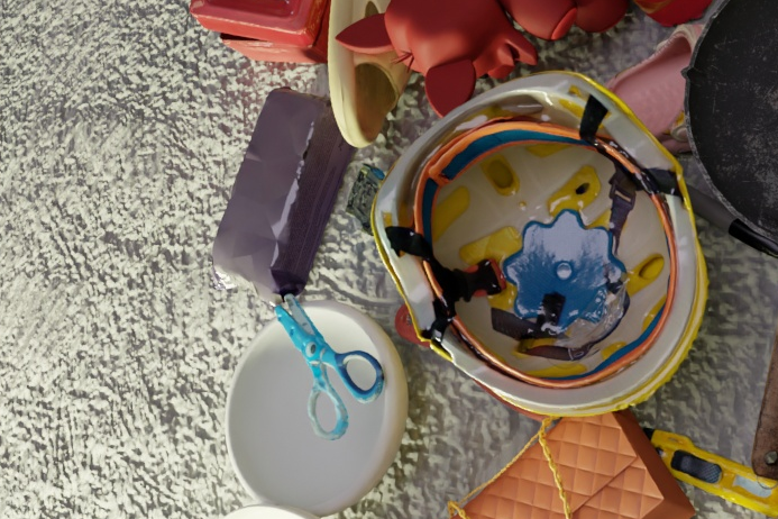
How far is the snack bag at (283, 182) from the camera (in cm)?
96.1
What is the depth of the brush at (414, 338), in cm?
81.1
